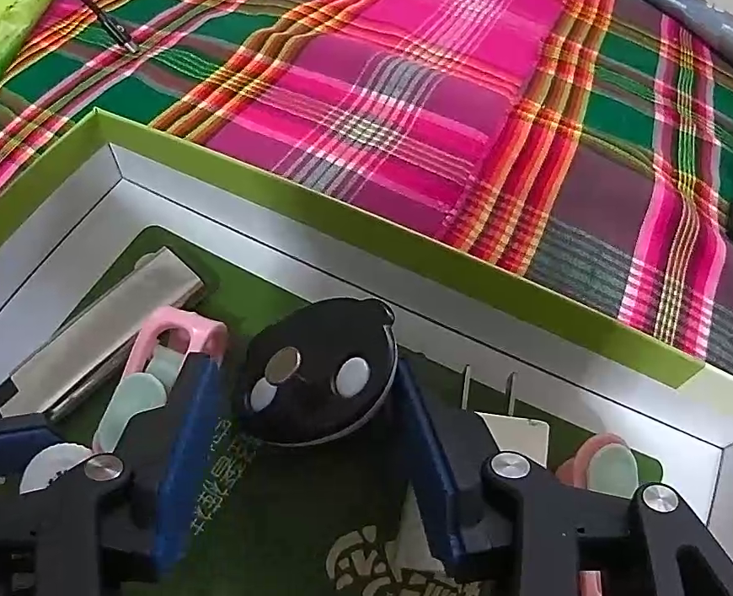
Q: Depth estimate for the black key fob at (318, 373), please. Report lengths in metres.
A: About 0.123 m
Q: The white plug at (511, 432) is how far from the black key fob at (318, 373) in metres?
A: About 0.049 m
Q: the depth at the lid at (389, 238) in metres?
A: About 0.133 m
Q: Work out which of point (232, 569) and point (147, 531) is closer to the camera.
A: Point (147, 531)
